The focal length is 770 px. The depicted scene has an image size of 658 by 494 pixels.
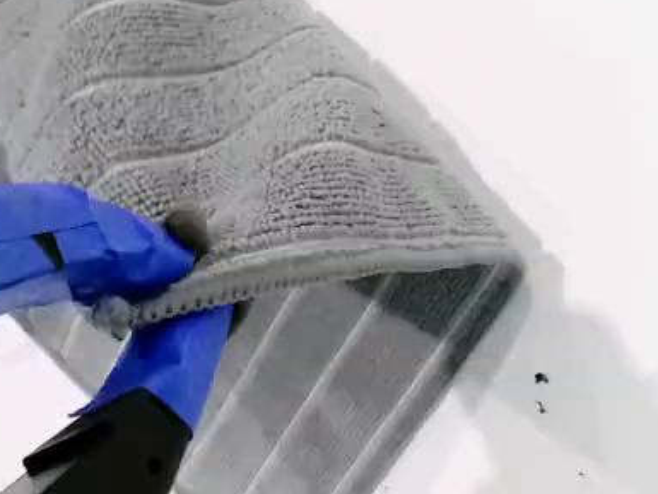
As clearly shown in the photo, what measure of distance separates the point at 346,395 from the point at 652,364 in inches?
3.46

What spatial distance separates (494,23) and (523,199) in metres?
0.051

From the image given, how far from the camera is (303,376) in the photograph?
25.0 cm

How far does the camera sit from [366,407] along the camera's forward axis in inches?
9.72

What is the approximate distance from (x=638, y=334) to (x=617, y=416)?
24mm

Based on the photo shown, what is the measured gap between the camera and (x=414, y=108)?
23.5 centimetres

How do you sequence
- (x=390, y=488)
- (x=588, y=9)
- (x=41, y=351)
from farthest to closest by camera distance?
(x=41, y=351)
(x=390, y=488)
(x=588, y=9)

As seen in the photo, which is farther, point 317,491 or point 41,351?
point 41,351

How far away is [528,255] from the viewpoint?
0.743 ft

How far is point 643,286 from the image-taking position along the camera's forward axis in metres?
0.214

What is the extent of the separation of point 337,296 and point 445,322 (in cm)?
3.2

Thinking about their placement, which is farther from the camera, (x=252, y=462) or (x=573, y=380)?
(x=252, y=462)

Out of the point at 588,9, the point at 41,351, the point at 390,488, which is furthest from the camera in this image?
the point at 41,351

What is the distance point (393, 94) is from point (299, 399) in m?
0.102

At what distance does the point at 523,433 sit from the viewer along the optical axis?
23.5cm

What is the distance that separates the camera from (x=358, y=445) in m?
0.256

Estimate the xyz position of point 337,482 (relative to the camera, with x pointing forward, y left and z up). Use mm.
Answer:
(265, -3, -78)

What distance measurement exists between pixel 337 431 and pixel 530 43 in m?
0.134

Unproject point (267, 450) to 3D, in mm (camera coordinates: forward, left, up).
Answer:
(276, 22, -71)

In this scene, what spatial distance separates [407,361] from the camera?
23.6cm

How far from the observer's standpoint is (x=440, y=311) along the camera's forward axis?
9.03 inches

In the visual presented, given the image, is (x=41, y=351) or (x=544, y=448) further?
(x=41, y=351)

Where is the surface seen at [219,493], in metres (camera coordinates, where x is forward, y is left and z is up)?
(0.292, 0.041, -0.091)
